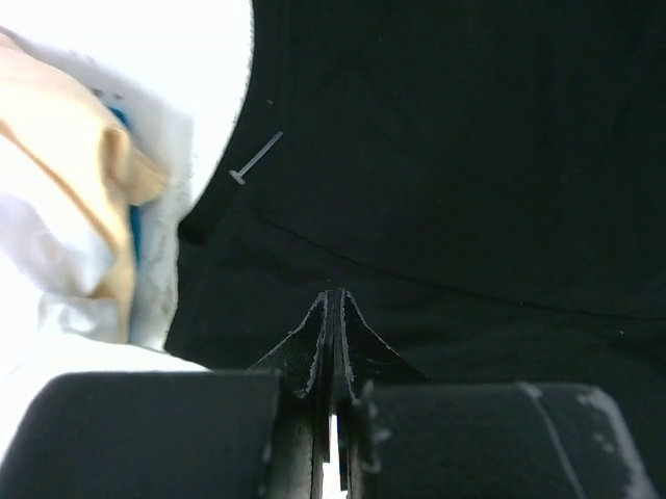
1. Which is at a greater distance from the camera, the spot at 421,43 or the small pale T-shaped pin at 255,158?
The small pale T-shaped pin at 255,158
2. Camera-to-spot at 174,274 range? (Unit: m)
0.242 metres
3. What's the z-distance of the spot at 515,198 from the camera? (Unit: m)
0.182 metres
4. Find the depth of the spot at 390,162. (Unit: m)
0.191 metres
